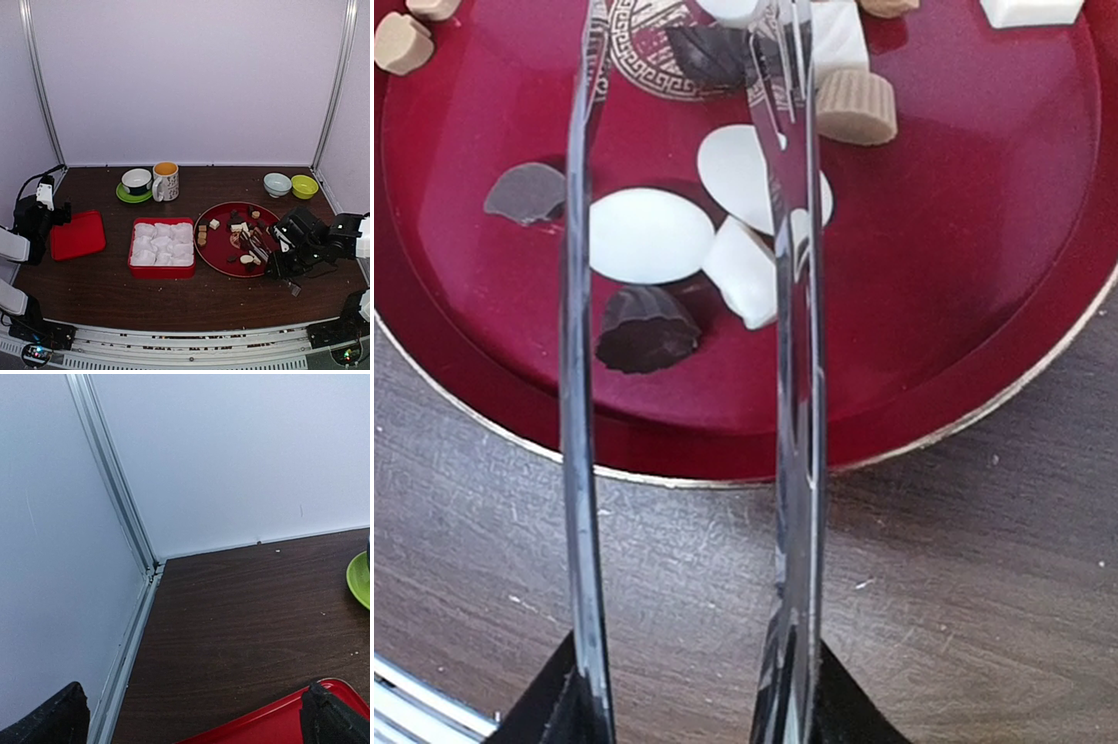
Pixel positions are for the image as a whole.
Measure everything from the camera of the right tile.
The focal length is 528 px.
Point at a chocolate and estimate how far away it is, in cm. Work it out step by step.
Position in the image: (650, 235)
Opposite edges: (651, 187), (651, 284)
Size in pixels = 284 - 187 = 97 px
True size ≈ 2.8 cm
Depth = focal length * true size / size in pixels = 528 * 2.8 / 97 = 15.2 cm
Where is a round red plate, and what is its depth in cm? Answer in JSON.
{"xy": [986, 310], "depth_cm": 13.9}
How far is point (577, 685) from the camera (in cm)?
7.1
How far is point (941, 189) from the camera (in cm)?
14.0
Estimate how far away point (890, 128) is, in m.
0.128
